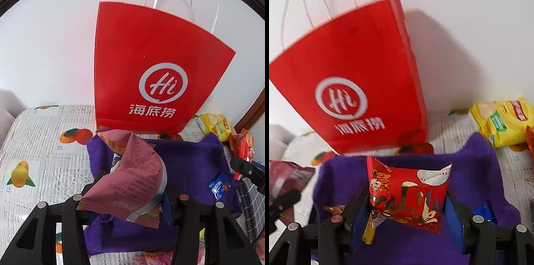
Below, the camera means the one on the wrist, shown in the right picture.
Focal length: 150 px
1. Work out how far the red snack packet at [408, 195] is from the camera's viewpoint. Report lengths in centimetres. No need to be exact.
about 9 cm
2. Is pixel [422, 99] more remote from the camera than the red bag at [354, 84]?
yes
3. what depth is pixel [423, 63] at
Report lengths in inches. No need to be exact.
about 12 in
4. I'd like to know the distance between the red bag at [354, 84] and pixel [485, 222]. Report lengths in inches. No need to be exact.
about 8 in
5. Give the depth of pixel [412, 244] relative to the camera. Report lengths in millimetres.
about 183 mm
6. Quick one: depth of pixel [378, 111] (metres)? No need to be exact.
about 0.24 m
